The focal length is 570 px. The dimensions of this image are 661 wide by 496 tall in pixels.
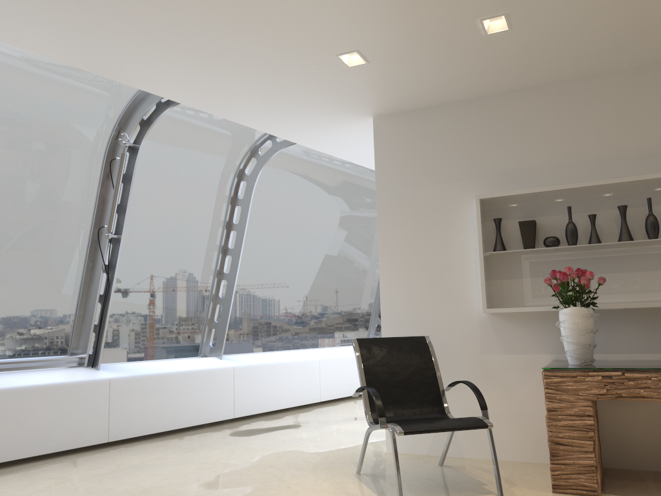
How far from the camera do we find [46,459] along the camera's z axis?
4.86 m

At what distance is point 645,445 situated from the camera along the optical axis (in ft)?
13.0

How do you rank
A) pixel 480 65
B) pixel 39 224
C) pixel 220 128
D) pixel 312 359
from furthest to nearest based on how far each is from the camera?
pixel 312 359, pixel 220 128, pixel 39 224, pixel 480 65

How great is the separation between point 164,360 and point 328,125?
125 inches

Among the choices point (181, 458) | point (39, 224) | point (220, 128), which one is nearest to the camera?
point (181, 458)

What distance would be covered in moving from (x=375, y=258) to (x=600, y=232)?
5331 millimetres

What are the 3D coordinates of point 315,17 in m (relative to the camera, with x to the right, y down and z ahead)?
(-0.09, -1.39, 3.46)

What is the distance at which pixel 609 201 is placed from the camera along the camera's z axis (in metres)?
4.09

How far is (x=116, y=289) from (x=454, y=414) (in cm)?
352

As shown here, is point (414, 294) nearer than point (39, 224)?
Yes

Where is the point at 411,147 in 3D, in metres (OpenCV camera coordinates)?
(0.70, -0.87, 4.96)

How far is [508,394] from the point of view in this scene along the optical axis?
4.39 metres

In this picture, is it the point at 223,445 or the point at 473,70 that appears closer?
the point at 473,70

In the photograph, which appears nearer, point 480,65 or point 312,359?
point 480,65

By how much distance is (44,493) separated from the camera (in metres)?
3.82

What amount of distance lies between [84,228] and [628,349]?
4.76m

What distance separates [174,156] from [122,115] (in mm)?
800

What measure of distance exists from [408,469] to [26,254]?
3.73 metres

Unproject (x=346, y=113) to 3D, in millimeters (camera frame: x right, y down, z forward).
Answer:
(139, -1184, 5037)

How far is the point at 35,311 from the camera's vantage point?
206 inches

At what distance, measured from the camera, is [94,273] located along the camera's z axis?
18.0 feet

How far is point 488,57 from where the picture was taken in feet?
13.3

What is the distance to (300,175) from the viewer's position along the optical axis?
24.4ft
